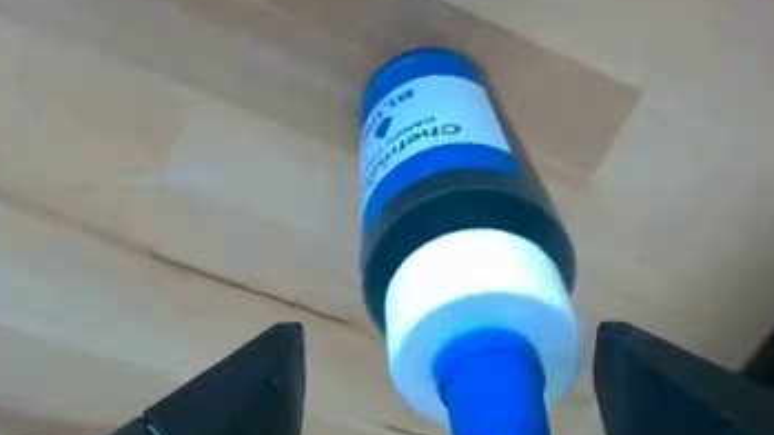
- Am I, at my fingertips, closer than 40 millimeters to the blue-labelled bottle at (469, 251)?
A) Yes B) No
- A
